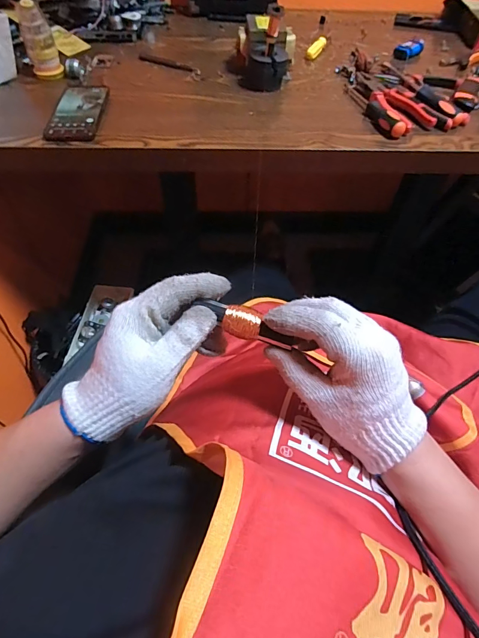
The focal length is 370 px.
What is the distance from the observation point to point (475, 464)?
1.409 ft

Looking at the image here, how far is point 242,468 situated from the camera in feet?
0.663

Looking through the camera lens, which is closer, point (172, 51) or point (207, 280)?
point (207, 280)

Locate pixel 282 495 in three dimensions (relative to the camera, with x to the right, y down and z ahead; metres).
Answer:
(0.024, 0.097, 0.202)

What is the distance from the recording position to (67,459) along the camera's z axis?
0.308 m

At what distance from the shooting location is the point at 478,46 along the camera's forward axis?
2.524ft

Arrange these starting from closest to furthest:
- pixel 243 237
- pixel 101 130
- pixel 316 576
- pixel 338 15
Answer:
pixel 316 576 < pixel 101 130 < pixel 338 15 < pixel 243 237

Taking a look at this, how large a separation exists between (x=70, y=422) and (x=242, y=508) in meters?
0.171

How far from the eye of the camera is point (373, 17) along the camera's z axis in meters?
0.881

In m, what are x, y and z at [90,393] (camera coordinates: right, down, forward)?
(-0.119, 0.059, 0.293)

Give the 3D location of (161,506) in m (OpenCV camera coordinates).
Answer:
(-0.049, 0.118, 0.230)

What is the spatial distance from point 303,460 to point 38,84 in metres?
0.751

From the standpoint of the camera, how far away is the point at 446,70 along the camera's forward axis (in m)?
0.734

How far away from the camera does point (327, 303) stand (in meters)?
0.294

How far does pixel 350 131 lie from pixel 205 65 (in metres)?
0.322

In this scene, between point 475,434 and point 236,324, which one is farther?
point 475,434

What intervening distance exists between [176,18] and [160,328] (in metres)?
0.881

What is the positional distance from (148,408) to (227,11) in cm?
94.1

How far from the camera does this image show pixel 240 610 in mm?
162

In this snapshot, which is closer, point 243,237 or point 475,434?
point 475,434

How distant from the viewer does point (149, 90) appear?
0.635 m

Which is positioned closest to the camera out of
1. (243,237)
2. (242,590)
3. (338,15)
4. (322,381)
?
(242,590)

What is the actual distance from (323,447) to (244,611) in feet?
0.515
